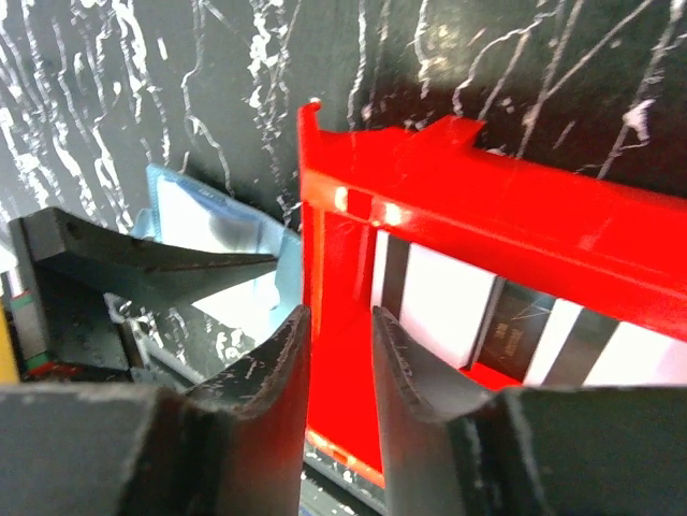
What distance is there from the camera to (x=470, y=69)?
0.147 meters

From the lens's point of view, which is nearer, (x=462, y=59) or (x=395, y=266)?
(x=462, y=59)

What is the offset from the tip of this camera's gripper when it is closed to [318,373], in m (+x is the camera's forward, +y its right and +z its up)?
(0.038, -0.011, -0.030)

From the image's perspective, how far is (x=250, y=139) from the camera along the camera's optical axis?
221 millimetres

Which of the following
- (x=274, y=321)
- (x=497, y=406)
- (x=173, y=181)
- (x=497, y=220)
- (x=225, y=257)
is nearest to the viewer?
(x=497, y=406)

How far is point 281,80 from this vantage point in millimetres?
193

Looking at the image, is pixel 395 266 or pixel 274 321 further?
pixel 274 321

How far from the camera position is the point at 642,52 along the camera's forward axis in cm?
12.0

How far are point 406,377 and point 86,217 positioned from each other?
38.9 centimetres

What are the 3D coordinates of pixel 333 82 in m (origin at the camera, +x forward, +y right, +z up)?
(0.179, -0.006, 0.077)

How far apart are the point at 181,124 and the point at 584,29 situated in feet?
0.679

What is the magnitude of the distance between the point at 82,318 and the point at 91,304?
0.045ft

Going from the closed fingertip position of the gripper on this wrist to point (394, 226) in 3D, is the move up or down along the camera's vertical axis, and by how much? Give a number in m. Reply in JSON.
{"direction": "up", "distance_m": 0.028}

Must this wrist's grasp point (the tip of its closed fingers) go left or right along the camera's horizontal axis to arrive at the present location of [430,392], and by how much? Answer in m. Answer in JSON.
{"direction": "right", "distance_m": 0.017}

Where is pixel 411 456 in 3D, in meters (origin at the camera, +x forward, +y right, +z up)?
(0.064, 0.010, -0.029)

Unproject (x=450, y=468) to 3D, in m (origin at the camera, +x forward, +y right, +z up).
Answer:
(0.053, 0.013, -0.026)

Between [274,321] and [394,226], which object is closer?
[394,226]

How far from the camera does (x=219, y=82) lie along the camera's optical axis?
21.4 centimetres

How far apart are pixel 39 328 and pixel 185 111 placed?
0.145 meters

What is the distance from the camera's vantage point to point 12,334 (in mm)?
143

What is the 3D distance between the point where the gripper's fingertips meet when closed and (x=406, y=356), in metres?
0.054

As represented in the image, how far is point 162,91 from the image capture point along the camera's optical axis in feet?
0.791

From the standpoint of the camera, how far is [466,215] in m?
0.092

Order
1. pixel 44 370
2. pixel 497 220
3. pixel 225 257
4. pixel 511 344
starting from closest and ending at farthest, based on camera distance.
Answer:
pixel 497 220
pixel 44 370
pixel 511 344
pixel 225 257

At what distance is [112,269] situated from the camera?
178 mm

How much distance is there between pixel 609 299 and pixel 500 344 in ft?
0.356
